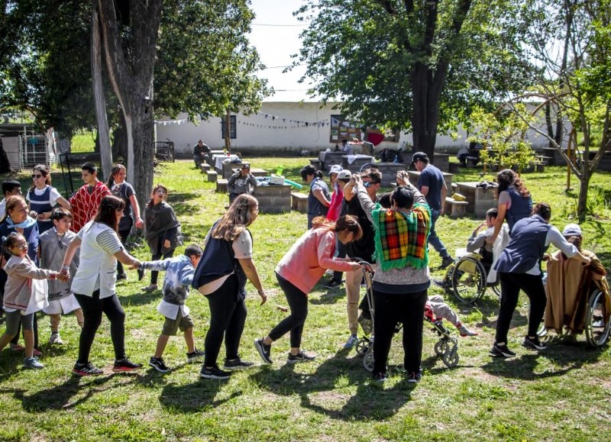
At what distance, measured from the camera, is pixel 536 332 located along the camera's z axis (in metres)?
6.86

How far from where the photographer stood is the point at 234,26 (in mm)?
21844

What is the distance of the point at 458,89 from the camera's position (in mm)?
26109

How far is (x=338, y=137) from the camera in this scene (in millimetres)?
38688

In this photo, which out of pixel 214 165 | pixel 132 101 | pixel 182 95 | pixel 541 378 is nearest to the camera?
pixel 541 378

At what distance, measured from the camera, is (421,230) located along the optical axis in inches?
224

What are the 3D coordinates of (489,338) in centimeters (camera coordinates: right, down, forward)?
(201, 128, 729)

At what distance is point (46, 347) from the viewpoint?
6.82 m

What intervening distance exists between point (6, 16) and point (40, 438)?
15.2m

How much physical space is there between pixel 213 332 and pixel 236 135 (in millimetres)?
33312

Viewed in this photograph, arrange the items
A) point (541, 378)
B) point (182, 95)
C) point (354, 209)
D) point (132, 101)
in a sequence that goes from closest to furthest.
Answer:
point (541, 378)
point (354, 209)
point (132, 101)
point (182, 95)

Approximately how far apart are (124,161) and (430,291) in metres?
14.0

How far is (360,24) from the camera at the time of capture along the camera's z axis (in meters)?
25.8

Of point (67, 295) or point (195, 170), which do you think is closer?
point (67, 295)

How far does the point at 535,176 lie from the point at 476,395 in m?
20.1

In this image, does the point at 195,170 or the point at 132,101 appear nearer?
the point at 132,101

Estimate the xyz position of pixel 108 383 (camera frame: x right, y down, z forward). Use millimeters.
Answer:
(-1727, 1429, 5879)

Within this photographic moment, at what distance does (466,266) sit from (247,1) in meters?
15.9

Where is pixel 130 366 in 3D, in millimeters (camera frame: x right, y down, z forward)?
(-1597, 1322, 6098)

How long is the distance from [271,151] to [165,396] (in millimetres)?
33523

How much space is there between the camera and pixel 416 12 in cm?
2286

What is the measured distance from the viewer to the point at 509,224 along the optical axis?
818cm

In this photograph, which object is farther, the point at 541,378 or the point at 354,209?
the point at 354,209
